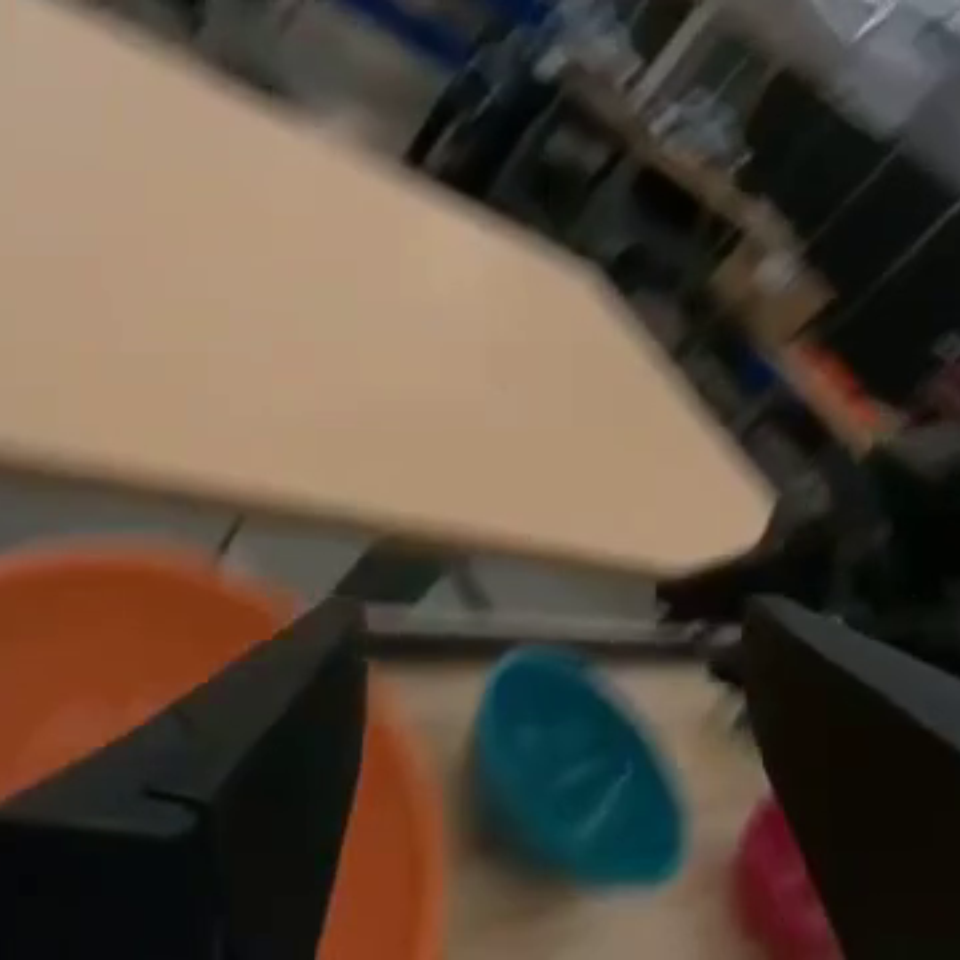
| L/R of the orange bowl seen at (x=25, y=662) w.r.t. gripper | Left |
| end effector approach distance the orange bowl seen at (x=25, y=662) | 196 millimetres |
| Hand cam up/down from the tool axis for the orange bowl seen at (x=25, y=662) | Down |
